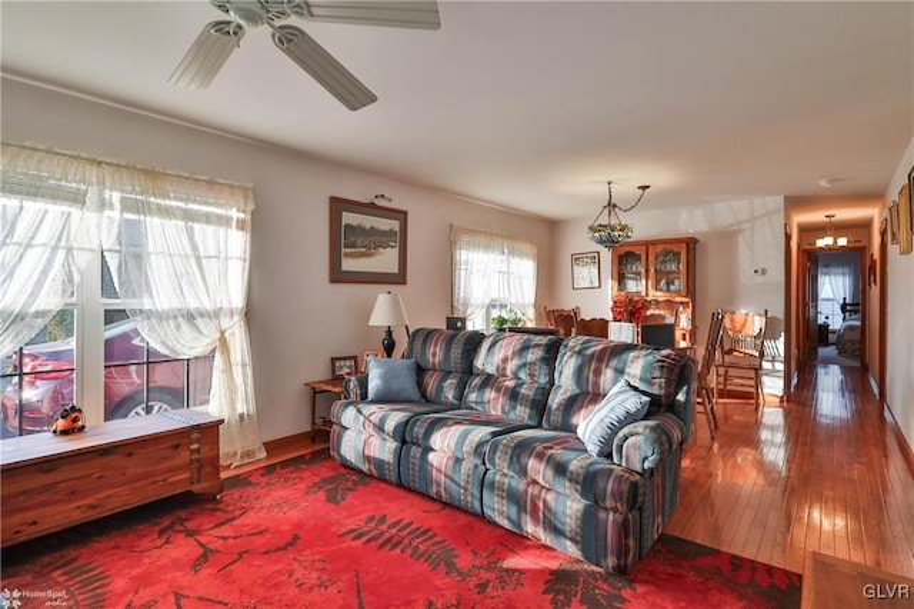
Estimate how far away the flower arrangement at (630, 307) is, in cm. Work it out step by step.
Edges: (610, 308), (649, 308)
True span ≈ 34.4 cm
Span in pixels = 649 - 610 = 39 px
Focal length ≈ 480 px
Depth = focal length × true span / span in pixels = 480 × 34.4 / 39 = 423.4 cm
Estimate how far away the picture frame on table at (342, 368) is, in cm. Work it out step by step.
Edges: (330, 367), (358, 367)
True span ≈ 24.6 cm
Span in pixels = 358 - 330 = 28 px
Depth = focal length × true span / span in pixels = 480 × 24.6 / 28 = 421.7 cm
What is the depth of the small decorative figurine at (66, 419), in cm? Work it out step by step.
Edges: (51, 426), (85, 426)
True span ≈ 18.3 cm
Span in pixels = 85 - 51 = 34 px
Depth = focal length × true span / span in pixels = 480 × 18.3 / 34 = 258.4 cm
